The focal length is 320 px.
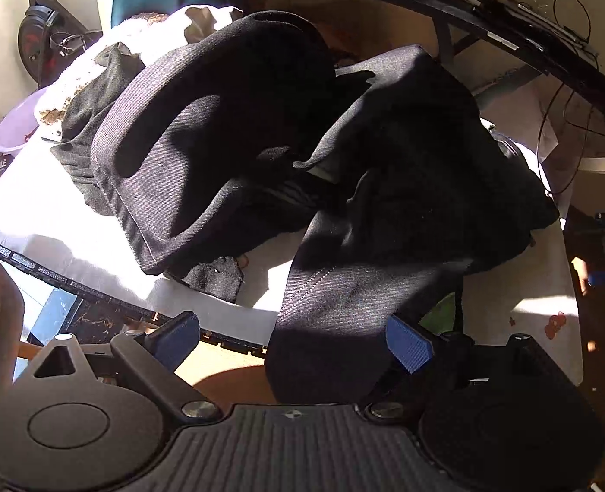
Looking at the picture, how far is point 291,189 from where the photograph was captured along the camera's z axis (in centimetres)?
34.6

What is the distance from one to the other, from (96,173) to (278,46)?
241 millimetres

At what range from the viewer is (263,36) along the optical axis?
251mm

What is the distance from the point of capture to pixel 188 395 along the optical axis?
0.066 metres

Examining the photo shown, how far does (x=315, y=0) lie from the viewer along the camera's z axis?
0.865 metres

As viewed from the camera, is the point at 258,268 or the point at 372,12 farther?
the point at 372,12

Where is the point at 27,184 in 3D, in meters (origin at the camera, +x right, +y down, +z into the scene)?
(-0.410, -0.090, 0.342)

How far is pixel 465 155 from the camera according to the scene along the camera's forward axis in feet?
0.999

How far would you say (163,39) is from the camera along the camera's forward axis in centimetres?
29.1

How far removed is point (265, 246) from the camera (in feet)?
1.152

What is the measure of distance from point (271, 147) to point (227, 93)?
0.072 metres

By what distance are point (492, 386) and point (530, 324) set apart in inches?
15.87

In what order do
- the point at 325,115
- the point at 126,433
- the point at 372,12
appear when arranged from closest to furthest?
1. the point at 126,433
2. the point at 325,115
3. the point at 372,12

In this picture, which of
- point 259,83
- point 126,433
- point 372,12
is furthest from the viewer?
point 372,12

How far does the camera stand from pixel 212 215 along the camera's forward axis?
0.304 m

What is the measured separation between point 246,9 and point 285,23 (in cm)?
50.0

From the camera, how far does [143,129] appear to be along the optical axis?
0.276 m

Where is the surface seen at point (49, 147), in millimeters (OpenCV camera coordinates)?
(-398, -153, 373)

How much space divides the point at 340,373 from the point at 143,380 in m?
0.238

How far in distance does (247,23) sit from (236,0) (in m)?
0.477

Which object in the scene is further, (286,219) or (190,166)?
(286,219)

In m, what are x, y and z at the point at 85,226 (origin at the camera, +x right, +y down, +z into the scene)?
(-0.269, -0.023, 0.332)
